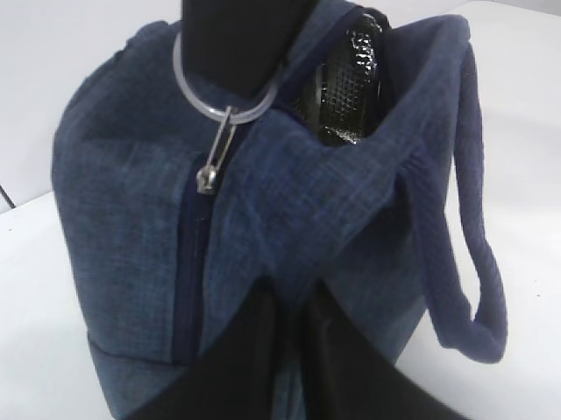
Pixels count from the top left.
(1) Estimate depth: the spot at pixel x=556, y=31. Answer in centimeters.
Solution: 61.9 cm.
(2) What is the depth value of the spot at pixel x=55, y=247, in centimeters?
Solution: 39.4 cm.
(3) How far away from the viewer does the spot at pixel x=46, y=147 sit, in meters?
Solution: 0.438 m.
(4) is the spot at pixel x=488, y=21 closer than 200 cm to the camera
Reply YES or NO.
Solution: YES.
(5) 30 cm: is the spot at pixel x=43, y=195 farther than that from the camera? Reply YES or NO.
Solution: YES.
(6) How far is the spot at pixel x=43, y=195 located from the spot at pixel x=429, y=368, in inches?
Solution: 15.8 in.
